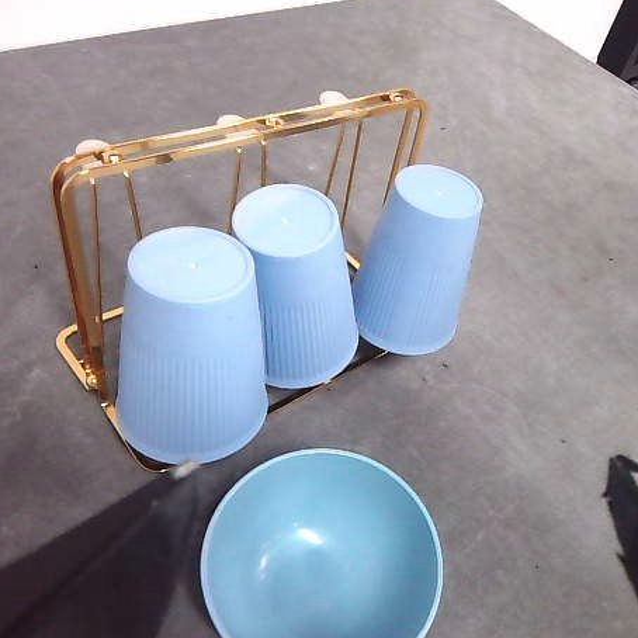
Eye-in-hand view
If the cup were dragged vertically to the bottom of the photo, would the bottom-right quarter contain it?
no

In normalised coordinates running from -1 at the right edge to +1 at the left edge, is the cup's horizontal coordinate negative or positive?
positive

